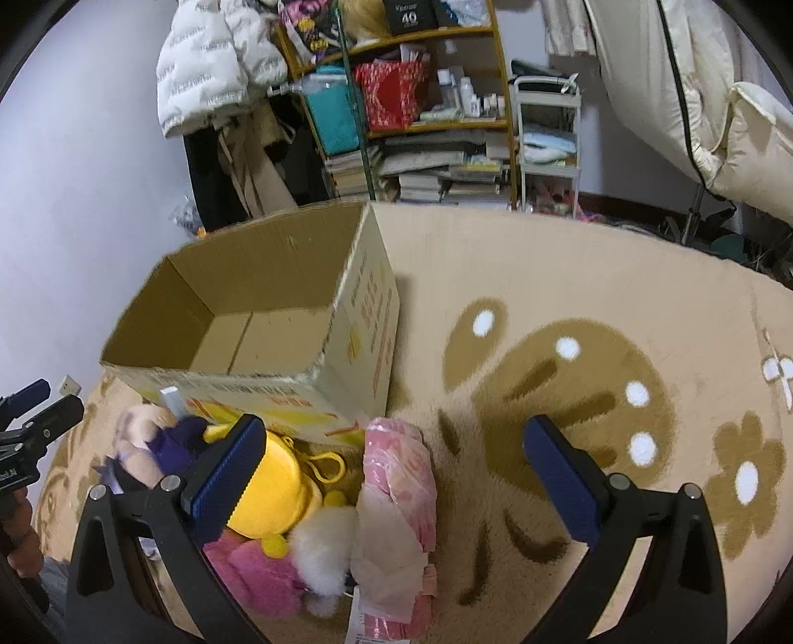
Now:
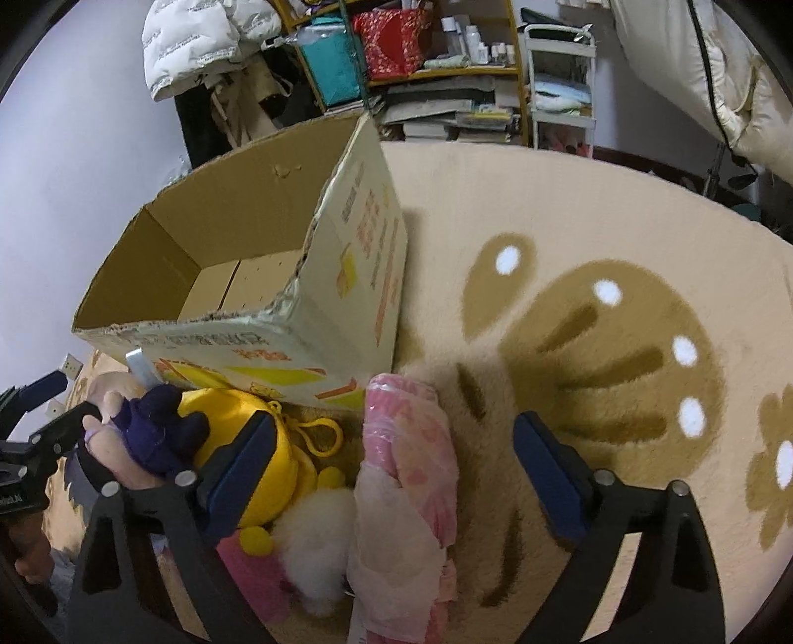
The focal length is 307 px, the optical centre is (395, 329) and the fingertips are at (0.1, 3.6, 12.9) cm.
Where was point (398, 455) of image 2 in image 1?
[390, 478]
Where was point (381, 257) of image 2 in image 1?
[378, 326]
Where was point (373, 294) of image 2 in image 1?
[372, 356]
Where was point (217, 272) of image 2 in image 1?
[230, 321]
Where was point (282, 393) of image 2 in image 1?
[295, 430]
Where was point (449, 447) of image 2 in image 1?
[430, 475]
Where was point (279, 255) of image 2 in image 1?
[289, 312]
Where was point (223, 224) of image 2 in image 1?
[239, 281]
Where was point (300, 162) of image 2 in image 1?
[310, 236]
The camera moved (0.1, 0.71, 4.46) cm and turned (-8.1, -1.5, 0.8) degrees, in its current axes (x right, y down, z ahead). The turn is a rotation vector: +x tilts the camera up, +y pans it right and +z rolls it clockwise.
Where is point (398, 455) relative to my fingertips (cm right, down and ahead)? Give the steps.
Same point in image 1: (390, 478)
Lens distortion: too large to triangulate
Estimated depth ≈ 11.7 cm
Right of the camera ≈ 0.1 cm
Down from the camera ≈ 5.1 cm
Offset = (right, down, depth) − fingertips = (0.1, 5.1, 11.7) − (0.1, 3.6, 12.9) = (0.0, 1.5, -1.2) cm
Between the fingers? maybe
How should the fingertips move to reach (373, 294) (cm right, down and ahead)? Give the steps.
Same point in image 1: (372, 356)
Lens distortion: small
Without the rotation = (372, 356) rotated by (8.1, 1.5, -0.8) degrees = (380, 313)
Parallax in y = 313 − 294 = 19 px
Pixels from centre = 313 − 329 = -16 px
Depth = (focal length × move down − pixels from centre × move ahead) ÷ parallax = (307 × 0.71 − (-16) × 4.46) ÷ 19 = (217.97 − (-71.36)) ÷ 19 = 289.33 ÷ 19 = 15.2 cm
Right of the camera = (x − centre x) × depth ÷ focal length = (373 − 395) × 15.2 ÷ 307 = -1.1 cm
Down from the camera = (y − centre y) × depth ÷ focal length = (294 − 329) × 15.2 ÷ 307 = -1.7 cm
Offset = (right, down, depth) − fingertips = (-1.1, -1.7, 15.2) − (0.1, 3.6, 12.9) = (-1.2, -5.3, 2.3) cm
Between the fingers? no
